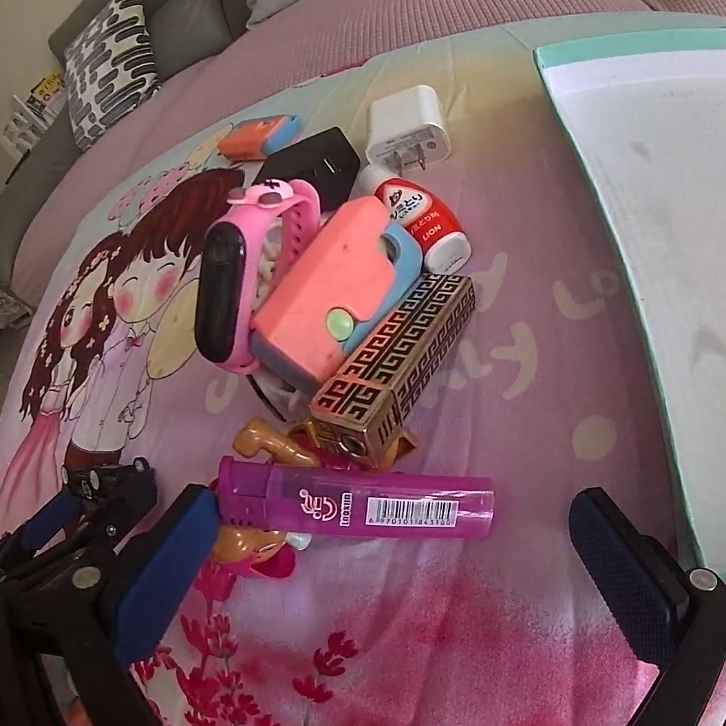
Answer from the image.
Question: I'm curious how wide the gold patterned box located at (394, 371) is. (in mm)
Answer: I'd estimate 24 mm.

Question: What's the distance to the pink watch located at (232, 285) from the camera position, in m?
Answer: It's 0.114 m away.

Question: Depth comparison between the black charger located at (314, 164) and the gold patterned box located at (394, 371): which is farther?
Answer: The black charger is deeper.

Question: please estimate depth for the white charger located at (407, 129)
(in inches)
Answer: The white charger located at (407, 129) sits about 7.3 in away.

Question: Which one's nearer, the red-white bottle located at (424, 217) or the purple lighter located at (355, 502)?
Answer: The purple lighter.

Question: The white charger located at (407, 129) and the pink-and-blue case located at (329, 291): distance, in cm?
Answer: They're about 11.0 cm apart.

